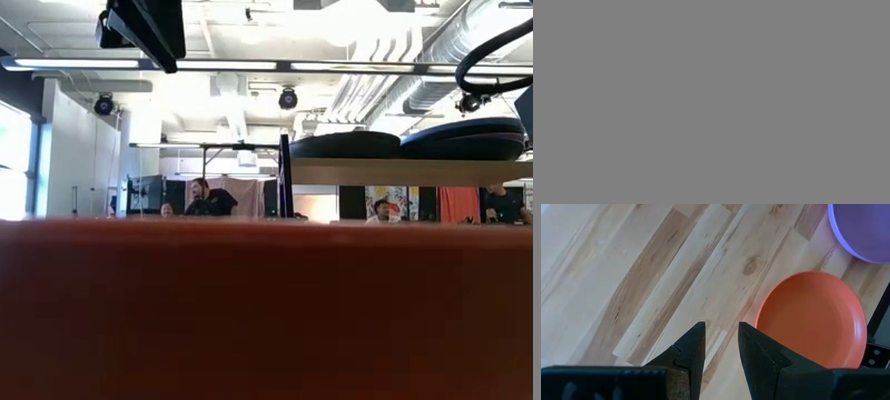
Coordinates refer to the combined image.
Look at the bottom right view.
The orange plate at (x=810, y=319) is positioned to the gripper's right.
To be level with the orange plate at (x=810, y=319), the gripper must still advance 191 mm.
